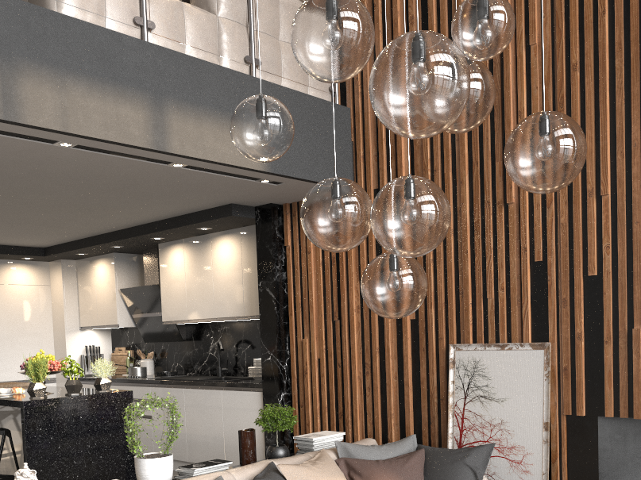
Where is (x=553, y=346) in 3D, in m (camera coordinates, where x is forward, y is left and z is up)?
(4.23, -1.44, -0.65)

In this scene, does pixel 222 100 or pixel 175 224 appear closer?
pixel 222 100

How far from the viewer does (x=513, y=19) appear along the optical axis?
6.35 feet

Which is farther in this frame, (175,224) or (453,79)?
(175,224)

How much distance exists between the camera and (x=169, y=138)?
167 inches

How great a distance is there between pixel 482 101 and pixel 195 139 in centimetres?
243

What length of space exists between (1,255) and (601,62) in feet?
20.9

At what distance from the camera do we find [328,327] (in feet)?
18.1

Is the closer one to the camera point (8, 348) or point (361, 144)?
point (361, 144)

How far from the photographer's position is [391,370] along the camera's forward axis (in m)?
5.04

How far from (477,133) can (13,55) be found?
109 inches

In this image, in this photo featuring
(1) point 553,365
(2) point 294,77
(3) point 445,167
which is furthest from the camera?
(2) point 294,77

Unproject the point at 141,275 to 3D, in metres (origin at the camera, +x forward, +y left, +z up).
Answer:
(8.11, 2.06, -0.42)

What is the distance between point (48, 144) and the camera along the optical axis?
13.1 feet

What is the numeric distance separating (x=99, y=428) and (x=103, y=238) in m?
2.41

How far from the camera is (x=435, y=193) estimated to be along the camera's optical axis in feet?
6.67

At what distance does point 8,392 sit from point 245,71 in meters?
3.03

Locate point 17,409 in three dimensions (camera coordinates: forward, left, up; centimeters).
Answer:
(564, 251, -139)

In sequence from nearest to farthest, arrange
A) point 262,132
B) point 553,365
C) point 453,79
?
point 453,79 → point 262,132 → point 553,365

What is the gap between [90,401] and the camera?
5.29 metres

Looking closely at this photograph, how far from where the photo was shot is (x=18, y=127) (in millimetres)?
3660

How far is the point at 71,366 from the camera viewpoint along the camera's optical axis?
17.6 feet

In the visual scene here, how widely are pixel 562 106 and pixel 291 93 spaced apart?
5.90ft
